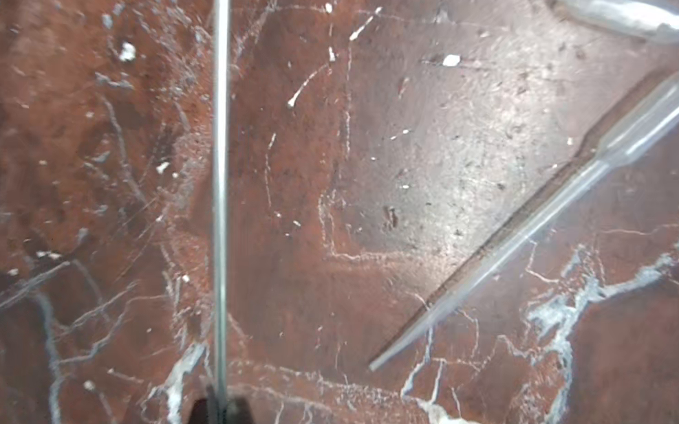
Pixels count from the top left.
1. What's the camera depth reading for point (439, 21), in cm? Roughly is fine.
16 centimeters, roughly.
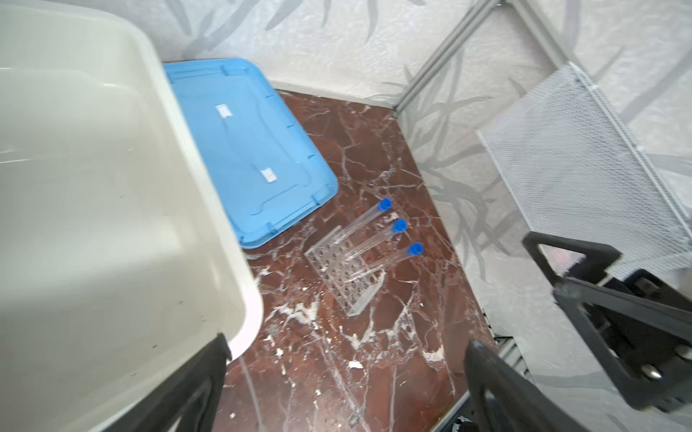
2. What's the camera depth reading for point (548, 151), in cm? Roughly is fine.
50 centimeters, roughly.
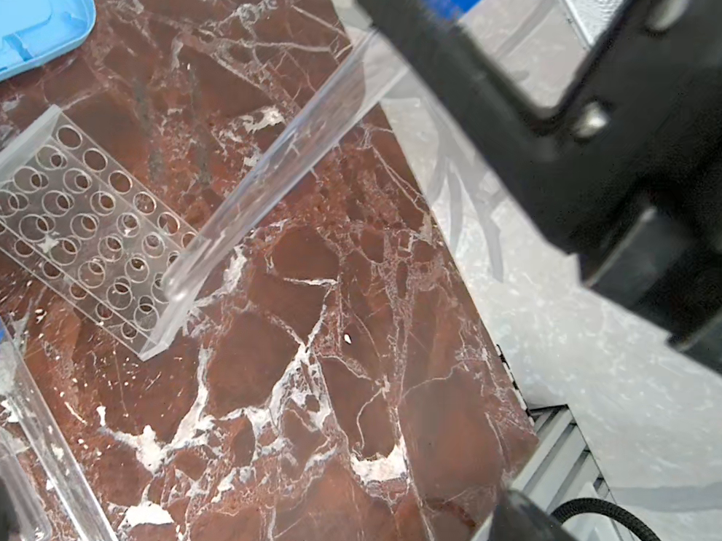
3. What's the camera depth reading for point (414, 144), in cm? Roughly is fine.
65 centimeters, roughly.
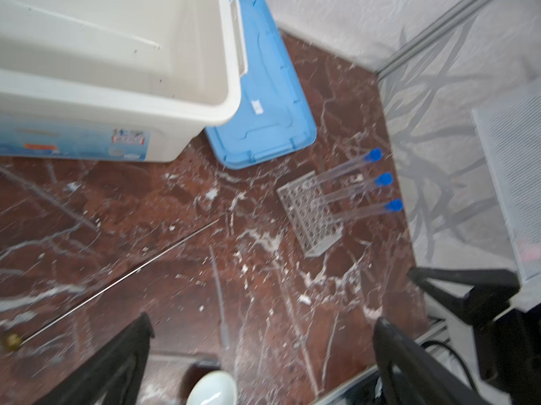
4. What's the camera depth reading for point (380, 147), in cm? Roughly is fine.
66 centimeters, roughly.
